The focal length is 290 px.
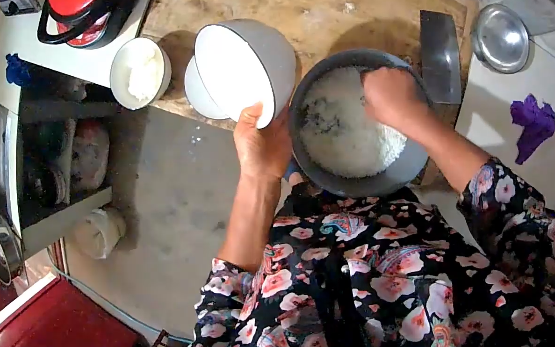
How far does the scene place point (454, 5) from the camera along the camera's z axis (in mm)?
450

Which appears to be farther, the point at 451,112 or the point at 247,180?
the point at 451,112

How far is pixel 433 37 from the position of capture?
481 millimetres

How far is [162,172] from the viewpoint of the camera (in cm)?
132.6

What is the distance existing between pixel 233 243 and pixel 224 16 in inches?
17.39

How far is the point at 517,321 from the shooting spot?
5.17 inches

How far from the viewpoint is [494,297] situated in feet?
0.515

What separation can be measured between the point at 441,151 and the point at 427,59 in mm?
284

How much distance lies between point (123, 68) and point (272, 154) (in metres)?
0.394

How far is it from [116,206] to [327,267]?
4.768 feet

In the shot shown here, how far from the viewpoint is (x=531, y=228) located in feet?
0.673

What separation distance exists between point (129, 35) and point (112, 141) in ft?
3.188

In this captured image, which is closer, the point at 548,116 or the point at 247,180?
the point at 247,180

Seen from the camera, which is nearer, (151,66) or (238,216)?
(238,216)

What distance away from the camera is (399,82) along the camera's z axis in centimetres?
35.9

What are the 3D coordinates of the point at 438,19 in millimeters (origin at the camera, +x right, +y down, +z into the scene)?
(338, -324, 470)

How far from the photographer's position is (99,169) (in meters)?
1.333

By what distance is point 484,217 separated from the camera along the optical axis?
27.0 cm

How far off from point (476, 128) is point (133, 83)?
739 mm

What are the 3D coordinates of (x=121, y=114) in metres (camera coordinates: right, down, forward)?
(-0.814, -0.276, 1.291)

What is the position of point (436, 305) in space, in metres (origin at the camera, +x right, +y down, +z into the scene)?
(0.105, 0.094, 0.159)
